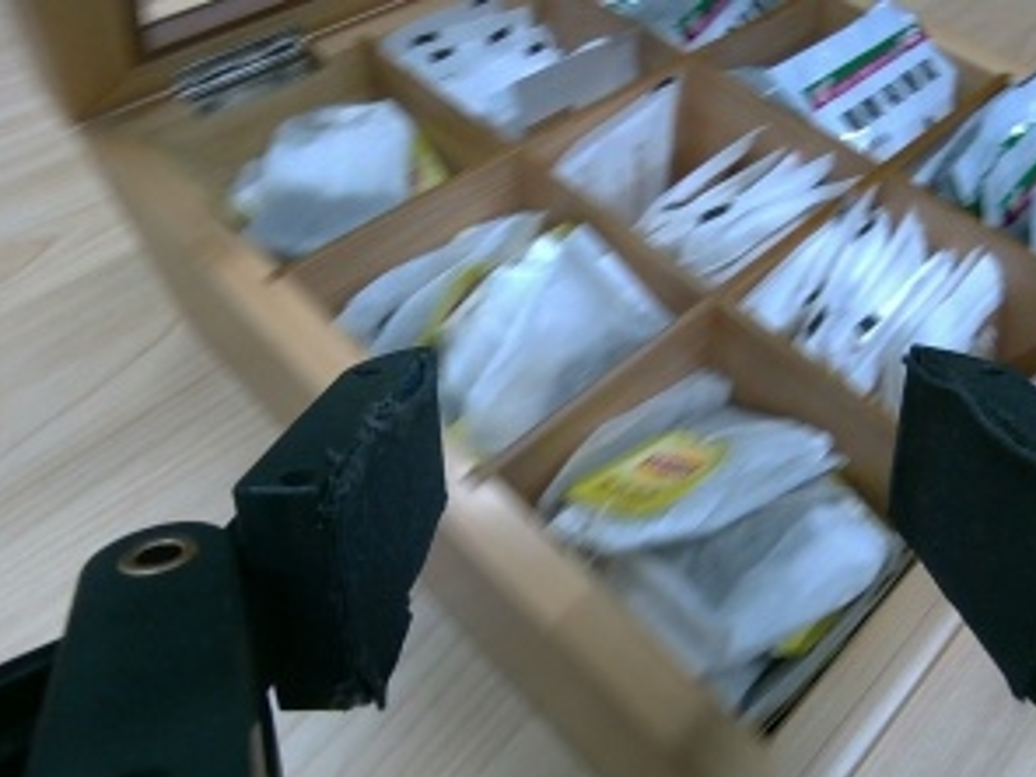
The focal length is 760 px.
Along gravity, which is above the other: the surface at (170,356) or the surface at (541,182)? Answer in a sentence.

The surface at (541,182) is higher.

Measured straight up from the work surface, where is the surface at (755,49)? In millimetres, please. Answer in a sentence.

Its height is 64 millimeters.

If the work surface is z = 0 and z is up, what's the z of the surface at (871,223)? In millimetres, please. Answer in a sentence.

Its height is 71 millimeters.

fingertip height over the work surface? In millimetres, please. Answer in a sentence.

The tips are 105 millimeters up.

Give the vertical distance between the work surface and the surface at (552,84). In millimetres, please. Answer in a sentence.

It's 68 millimeters up.

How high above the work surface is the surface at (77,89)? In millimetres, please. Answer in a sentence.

It's 87 millimeters up.

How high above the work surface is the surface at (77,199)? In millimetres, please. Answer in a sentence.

It's 0 millimeters up.

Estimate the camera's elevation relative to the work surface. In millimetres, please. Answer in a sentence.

It's 198 millimeters up.

